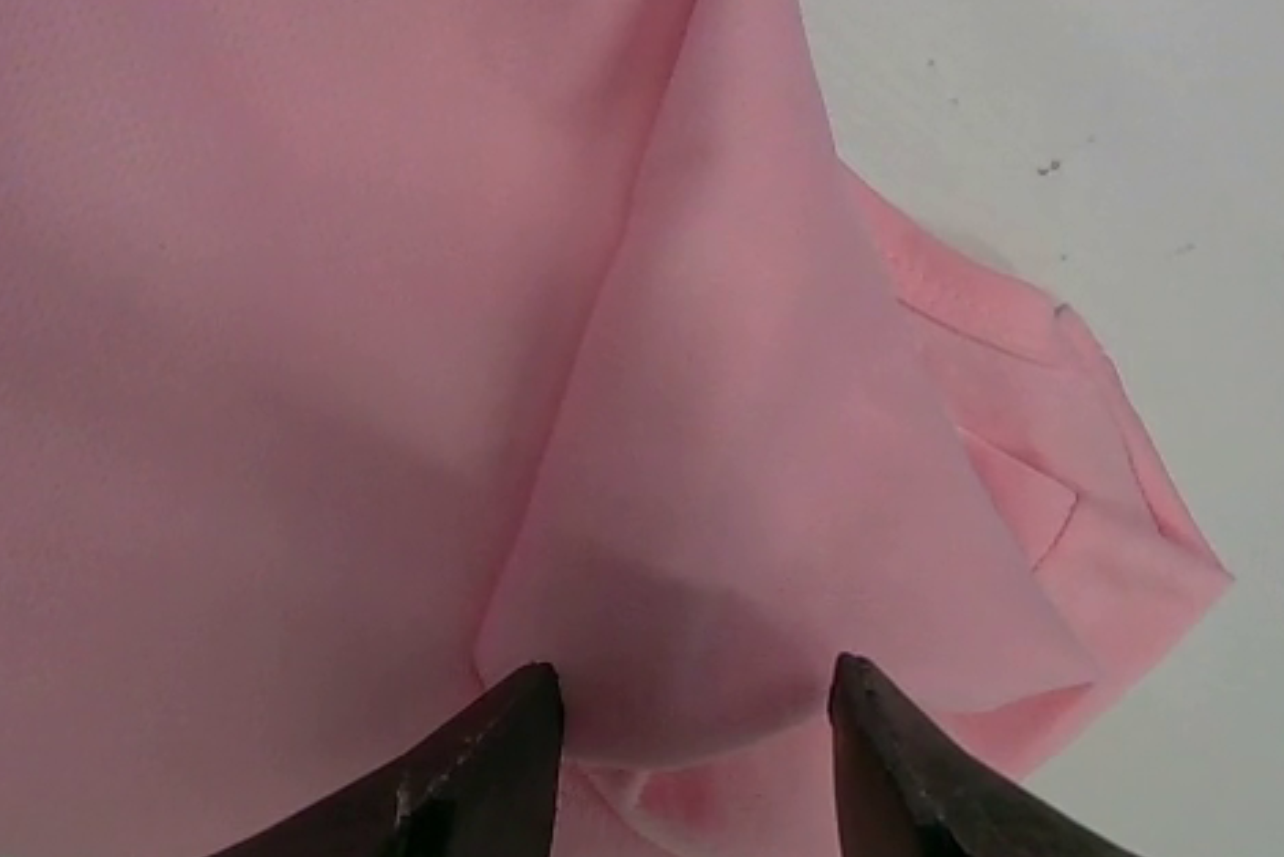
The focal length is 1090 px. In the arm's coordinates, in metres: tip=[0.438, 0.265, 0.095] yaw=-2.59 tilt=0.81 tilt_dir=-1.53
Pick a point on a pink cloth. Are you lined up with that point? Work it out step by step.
Pink cloth: pixel (688, 622)
Spot straight below the gripper: (610, 628)
Error right in the image ≈ 0.013 m
Error up in the image ≈ -0.001 m
Image right, in the arm's axes = (cos(yaw), sin(yaw)) = (cos(-2.59), sin(-2.59)) = (-0.852, -0.524)
Image up, in the arm's axes = (-sin(yaw), cos(yaw)) = (0.524, -0.852)
Move = error right · image right + error up · image up = 0.013 · (-0.852, -0.524) + (-0.001) · (0.524, -0.852) = (-0.012, -0.006) m
New position = tip + move = (0.438, 0.265) + (-0.012, -0.006) = (0.426, 0.259) m
Length of the move = √((-0.012)² + (-0.006)²) = 0.013 m
Lined up (within 0.02 m)? 0.013 < 0.02, so yes
